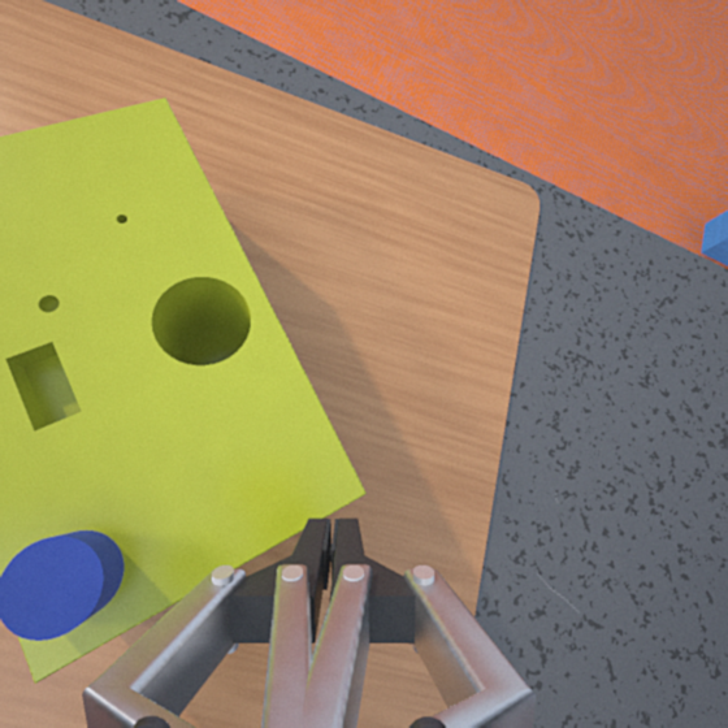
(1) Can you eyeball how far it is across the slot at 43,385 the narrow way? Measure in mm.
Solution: Approx. 17 mm.
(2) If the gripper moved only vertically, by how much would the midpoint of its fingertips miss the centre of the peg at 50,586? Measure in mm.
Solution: Approx. 87 mm.
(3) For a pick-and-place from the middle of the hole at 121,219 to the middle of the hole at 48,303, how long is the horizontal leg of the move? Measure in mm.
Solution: Approx. 48 mm.
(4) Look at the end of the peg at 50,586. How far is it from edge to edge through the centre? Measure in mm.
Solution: Approx. 30 mm.
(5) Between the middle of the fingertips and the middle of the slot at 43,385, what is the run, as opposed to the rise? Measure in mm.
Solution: Approx. 120 mm.
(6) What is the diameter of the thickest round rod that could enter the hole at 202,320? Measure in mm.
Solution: Approx. 42 mm.
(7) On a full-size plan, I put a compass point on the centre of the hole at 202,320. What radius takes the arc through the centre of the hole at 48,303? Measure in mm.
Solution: Approx. 61 mm.
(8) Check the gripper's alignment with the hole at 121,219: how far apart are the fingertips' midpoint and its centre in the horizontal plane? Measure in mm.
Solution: Approx. 158 mm.
